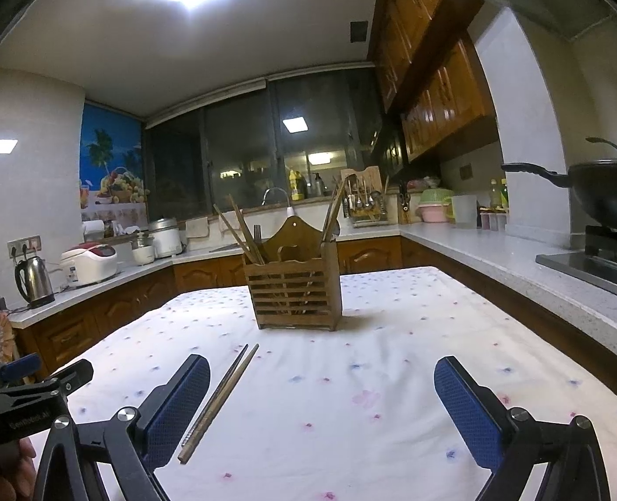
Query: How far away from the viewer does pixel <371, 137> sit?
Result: Pixel <371, 137> has a depth from the camera of 2.03 m.
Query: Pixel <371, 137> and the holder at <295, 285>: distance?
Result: The Euclidean distance from pixel <371, 137> to the holder at <295, 285> measures 1.96 m.
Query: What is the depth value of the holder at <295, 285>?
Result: From the lens, the holder at <295, 285> is about 0.42 m away.
